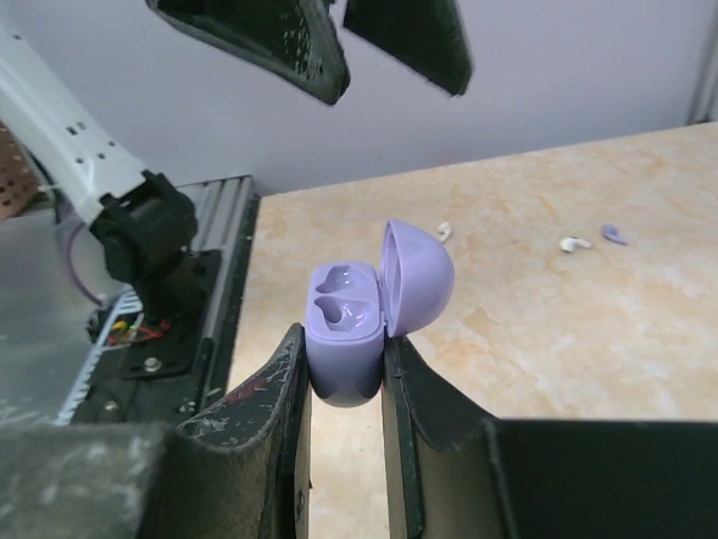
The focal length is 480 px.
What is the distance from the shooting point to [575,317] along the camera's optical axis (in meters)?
0.441

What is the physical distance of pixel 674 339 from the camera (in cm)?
40.4

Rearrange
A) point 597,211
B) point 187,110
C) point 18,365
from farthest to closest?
point 187,110 > point 597,211 > point 18,365

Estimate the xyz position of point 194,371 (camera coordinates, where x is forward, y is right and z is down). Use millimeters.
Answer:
(459, -158, 98)

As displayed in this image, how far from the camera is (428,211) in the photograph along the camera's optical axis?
621 mm

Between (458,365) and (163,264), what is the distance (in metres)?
0.298

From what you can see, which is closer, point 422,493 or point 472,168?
point 422,493

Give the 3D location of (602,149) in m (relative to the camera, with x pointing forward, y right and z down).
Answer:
(0.679, 0.352, -0.173)

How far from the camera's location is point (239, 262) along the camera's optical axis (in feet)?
1.999

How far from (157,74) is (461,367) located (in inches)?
23.06

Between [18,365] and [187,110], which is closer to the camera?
[18,365]

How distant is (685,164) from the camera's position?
61.7cm

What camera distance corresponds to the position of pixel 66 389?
462 millimetres

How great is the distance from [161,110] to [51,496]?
77.6 cm

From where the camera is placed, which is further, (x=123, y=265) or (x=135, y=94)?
(x=135, y=94)

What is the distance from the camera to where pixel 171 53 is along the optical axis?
664 mm

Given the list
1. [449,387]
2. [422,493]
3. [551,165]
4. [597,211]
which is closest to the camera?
[422,493]

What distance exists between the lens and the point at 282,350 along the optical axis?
12.1 centimetres

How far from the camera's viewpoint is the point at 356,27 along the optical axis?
21.6 centimetres

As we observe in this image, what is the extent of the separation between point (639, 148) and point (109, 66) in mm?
760

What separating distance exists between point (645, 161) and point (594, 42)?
19.3cm

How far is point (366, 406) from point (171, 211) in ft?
0.836

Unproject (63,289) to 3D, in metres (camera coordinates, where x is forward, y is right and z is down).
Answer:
(0.594, -0.366, 0.025)
